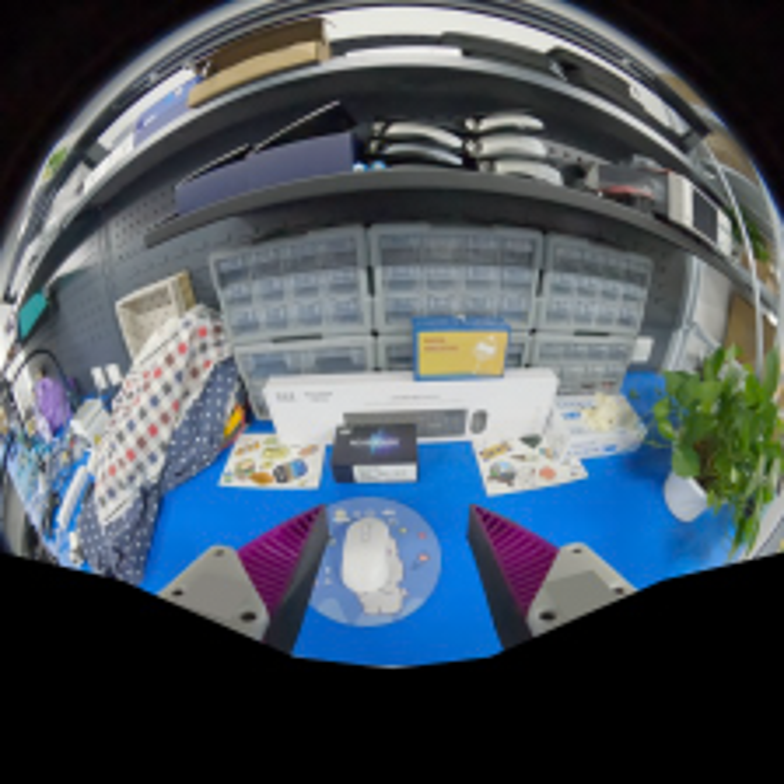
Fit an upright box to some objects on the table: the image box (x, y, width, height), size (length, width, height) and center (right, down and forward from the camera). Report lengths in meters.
1. round mouse pad: [312, 497, 129, 129]; [0.210, 0.173, 0.022]; [-0.020, 0.230, 0.384] m
2. black box: [332, 424, 88, 59]; [0.138, 0.088, 0.054]; [-0.027, 0.112, 0.520] m

